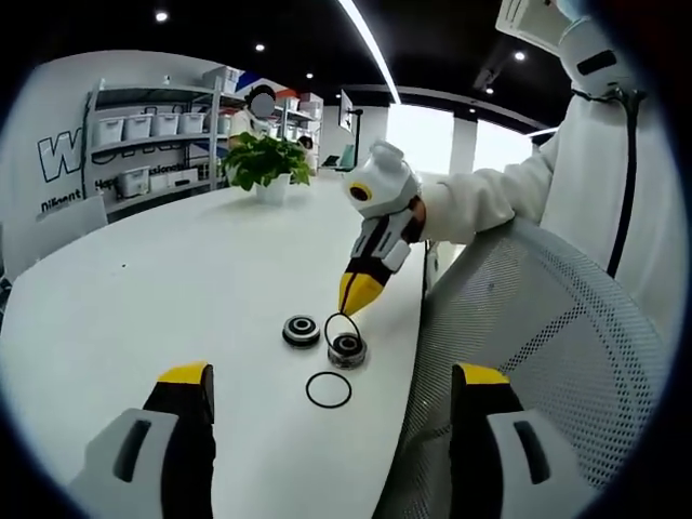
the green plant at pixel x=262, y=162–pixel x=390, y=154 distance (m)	0.710
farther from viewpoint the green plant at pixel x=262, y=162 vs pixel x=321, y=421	green plant at pixel x=262, y=162
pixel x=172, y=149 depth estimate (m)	2.017
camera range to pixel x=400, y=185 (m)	0.232
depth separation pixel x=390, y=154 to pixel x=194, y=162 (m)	2.108
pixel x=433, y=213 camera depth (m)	0.273
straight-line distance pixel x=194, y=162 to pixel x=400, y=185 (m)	3.142
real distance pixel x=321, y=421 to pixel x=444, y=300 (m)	0.250
